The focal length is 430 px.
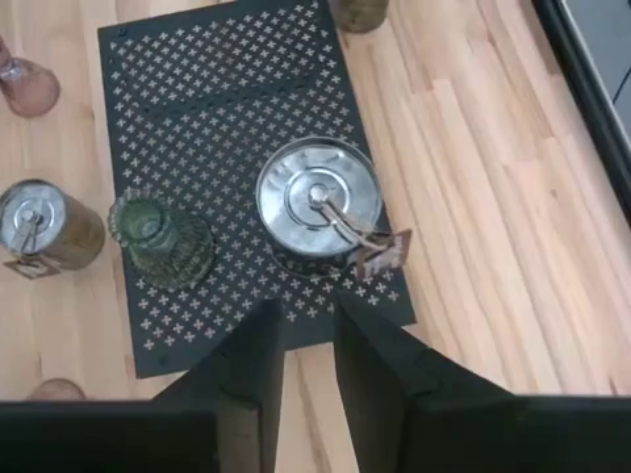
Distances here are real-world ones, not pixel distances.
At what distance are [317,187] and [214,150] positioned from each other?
0.455 ft

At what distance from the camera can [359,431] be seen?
0.291 ft

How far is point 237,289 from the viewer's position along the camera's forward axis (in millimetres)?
329

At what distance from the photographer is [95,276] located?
45.6cm

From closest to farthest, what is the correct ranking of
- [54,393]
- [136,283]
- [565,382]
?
[136,283] → [54,393] → [565,382]

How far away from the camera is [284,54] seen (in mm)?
382

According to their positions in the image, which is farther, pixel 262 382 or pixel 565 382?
pixel 565 382

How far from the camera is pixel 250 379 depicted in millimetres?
63

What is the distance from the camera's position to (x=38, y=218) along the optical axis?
0.383 meters

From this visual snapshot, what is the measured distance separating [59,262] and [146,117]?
18.5 cm

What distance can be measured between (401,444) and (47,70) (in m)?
0.609

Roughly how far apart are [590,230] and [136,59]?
509 millimetres

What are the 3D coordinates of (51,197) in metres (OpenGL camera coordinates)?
(-0.257, 0.038, -0.388)

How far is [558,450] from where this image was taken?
39mm

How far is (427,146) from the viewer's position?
20.42 inches

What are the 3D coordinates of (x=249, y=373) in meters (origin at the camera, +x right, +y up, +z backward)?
(-0.010, -0.021, -0.065)

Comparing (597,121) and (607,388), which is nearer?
(607,388)

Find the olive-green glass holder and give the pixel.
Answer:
(162, 237)
